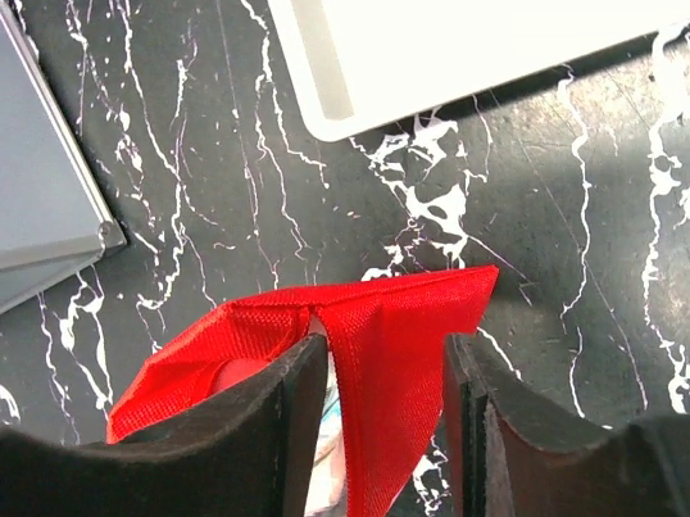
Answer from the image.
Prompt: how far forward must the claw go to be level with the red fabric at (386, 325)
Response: about 1.7cm

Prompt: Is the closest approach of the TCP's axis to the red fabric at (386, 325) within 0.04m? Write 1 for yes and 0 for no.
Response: 1

